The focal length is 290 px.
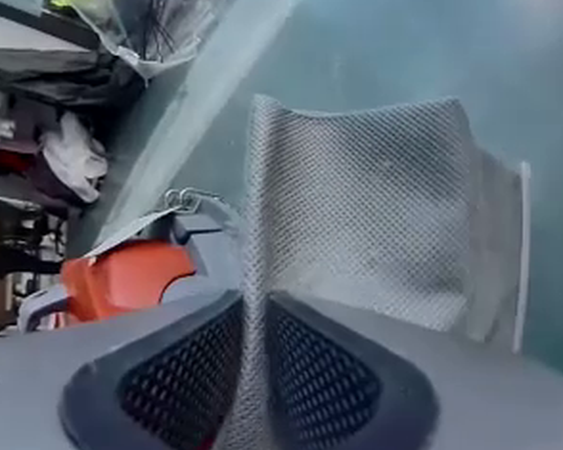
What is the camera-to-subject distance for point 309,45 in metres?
0.580

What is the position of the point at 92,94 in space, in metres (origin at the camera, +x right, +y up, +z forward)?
(-0.888, 0.573, 1.091)

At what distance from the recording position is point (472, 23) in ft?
1.190

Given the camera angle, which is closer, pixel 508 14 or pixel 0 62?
pixel 508 14

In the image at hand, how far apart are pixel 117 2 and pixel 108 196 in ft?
2.991

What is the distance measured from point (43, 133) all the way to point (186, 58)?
0.967 m

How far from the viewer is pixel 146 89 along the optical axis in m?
1.131

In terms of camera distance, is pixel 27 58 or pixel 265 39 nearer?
pixel 265 39

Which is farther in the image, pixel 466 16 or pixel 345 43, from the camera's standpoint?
pixel 345 43

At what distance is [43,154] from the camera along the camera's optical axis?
3.991ft

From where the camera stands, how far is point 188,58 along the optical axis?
0.905 metres

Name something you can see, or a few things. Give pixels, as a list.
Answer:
- grey mesh dust bag [382,194]

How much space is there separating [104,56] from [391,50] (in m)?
1.322

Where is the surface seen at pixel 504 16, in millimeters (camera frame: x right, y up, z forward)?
(373, 305, 327)

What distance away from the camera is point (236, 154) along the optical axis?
723 mm

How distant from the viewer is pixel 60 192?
4.468 ft

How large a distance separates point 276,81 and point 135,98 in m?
0.934

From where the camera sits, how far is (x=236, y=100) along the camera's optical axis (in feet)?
2.407
